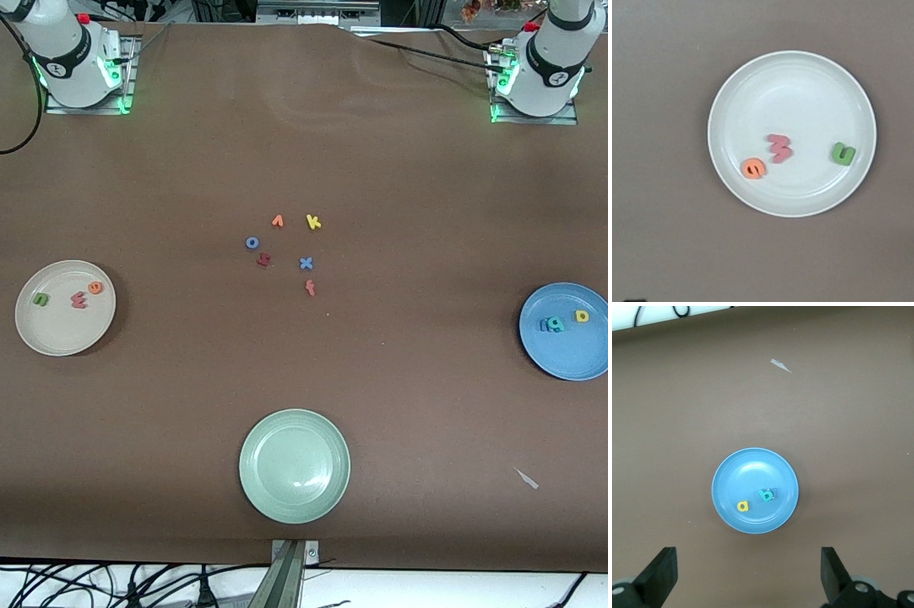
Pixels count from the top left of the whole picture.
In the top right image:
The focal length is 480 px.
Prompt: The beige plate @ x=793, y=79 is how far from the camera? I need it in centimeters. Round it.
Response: About 57 centimeters.

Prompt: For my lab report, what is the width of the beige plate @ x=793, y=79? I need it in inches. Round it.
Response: About 8 inches.

